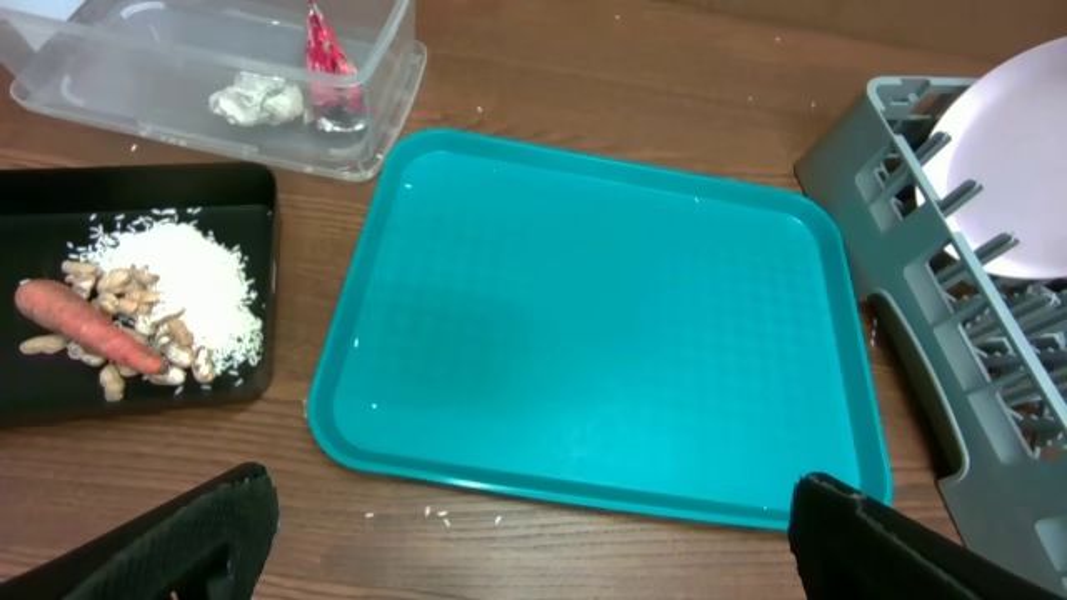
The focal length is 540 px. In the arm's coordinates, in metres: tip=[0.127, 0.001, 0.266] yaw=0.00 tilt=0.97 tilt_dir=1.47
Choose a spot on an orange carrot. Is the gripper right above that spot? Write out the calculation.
Orange carrot: pixel (54, 307)
Where the gripper would land: (466, 571)
Error right in the image ≈ -0.272 m
Error up in the image ≈ 0.144 m
Image right, in the arm's axes = (cos(yaw), sin(yaw)) = (cos(0.00), sin(0.00)) = (1.000, 0.000)
Image up, in the arm's axes = (-sin(yaw), cos(yaw)) = (0.000, 1.000)
Move = error right × image right + error up × image up = -0.272 × (1.000, 0.000) + 0.144 × (0.000, 1.000) = (-0.272, 0.144) m
New position = tip + move = (0.127, 0.001) + (-0.272, 0.144) = (-0.145, 0.145) m
Length of the move = √((-0.272)² + 0.144²) = 0.308 m
Lined up (within 0.02 m)? 0.308 ≥ 0.02, so no
